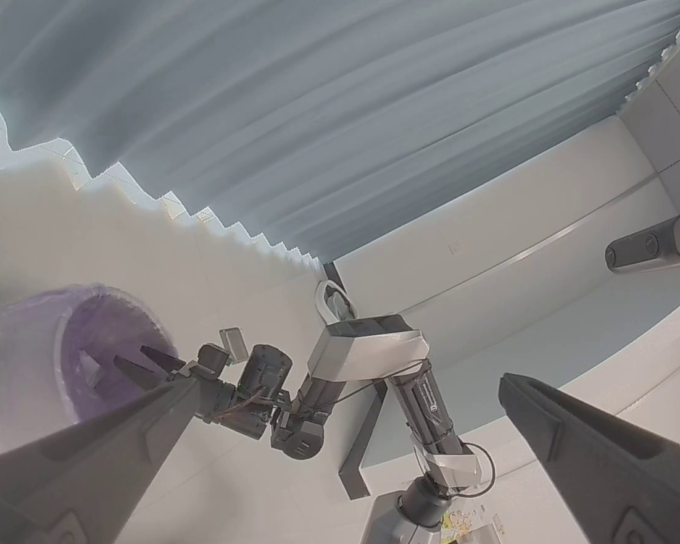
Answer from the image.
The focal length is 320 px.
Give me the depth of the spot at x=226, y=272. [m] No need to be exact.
about 1.2 m

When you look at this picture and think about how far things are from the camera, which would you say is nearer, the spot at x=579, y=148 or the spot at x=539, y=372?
the spot at x=539, y=372

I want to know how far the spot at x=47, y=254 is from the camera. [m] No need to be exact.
about 0.5 m

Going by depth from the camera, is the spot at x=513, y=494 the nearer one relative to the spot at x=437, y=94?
no

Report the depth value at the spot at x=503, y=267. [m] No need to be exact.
about 2.2 m

